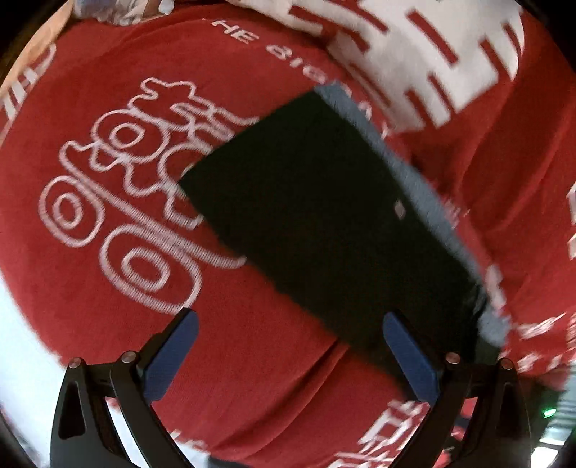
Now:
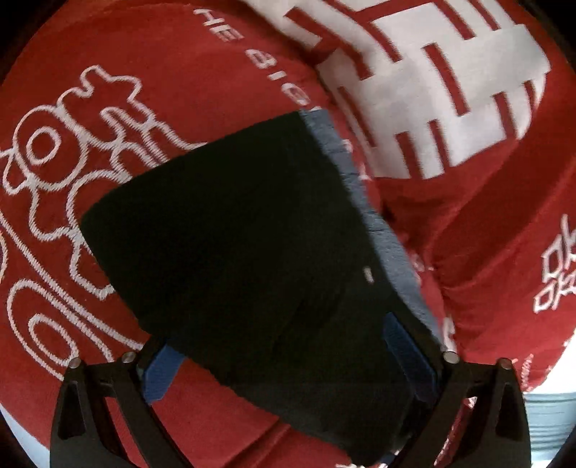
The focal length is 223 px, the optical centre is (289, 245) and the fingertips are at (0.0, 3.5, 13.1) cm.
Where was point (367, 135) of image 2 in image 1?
[382, 98]
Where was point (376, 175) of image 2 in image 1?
[398, 131]
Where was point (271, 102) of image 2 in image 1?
[297, 83]
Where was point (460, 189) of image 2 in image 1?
[470, 132]
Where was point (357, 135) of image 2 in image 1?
[375, 100]
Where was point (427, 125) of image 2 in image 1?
[427, 79]
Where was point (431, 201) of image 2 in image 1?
[449, 146]
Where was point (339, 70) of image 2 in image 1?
[345, 48]
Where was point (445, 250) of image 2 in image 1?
[474, 193]
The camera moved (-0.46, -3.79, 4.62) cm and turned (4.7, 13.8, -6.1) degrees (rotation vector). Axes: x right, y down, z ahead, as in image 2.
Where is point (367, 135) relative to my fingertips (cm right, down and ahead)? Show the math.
Same point in image 1: (382, 98)
Lens distortion: too large to triangulate
Estimated depth ≈ 19.7 cm
Right of the camera ≈ 7.8 cm
Down from the camera ≈ -11.2 cm
Offset = (right, down, depth) - fingertips = (7.8, -11.2, 19.7) - (0.0, 3.5, 13.1) = (7.8, -14.7, 6.6) cm
Is that point where the fingertips would close? no
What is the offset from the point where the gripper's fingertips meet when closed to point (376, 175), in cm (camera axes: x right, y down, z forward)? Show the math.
Same point in image 1: (398, 131)
Lens distortion: too large to triangulate
Estimated depth ≈ 23.5 cm
Right of the camera ≈ 10.0 cm
Down from the camera ≈ -8.1 cm
Offset = (right, down, depth) - fingertips = (10.0, -8.1, 23.5) - (0.0, 3.5, 13.1) = (10.0, -11.6, 10.4) cm
Is that point where the fingertips would close? no
